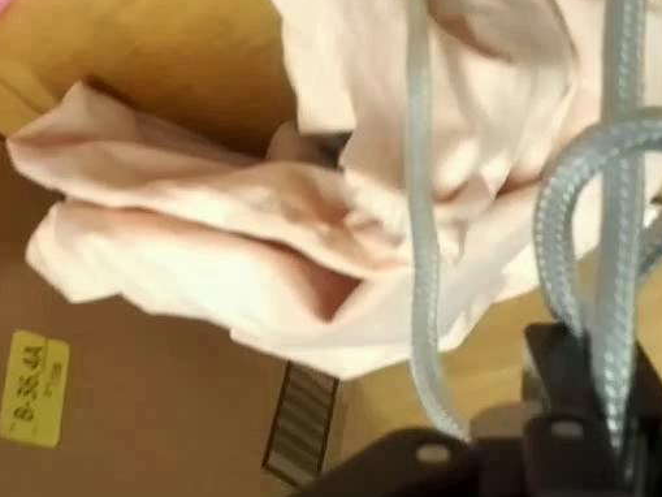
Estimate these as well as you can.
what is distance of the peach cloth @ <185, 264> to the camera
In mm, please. About 341 mm
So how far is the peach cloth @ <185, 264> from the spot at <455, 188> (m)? About 0.10 m
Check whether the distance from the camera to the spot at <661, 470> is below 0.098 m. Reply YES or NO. NO
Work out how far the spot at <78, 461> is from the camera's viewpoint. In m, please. About 0.41 m
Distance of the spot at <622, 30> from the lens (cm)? About 16 cm
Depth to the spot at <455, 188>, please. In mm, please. About 291 mm
